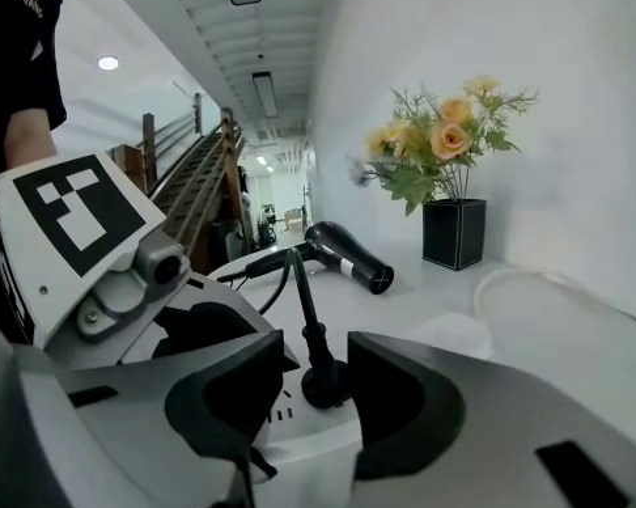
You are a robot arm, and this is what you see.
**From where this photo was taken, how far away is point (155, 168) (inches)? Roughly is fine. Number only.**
100

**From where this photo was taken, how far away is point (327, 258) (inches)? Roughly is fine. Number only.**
14

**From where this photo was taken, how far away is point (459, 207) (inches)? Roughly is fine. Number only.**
11

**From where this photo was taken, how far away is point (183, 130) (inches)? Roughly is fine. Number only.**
129

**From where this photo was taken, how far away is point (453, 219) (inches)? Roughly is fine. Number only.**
12

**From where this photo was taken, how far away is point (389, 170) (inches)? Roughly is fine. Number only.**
14

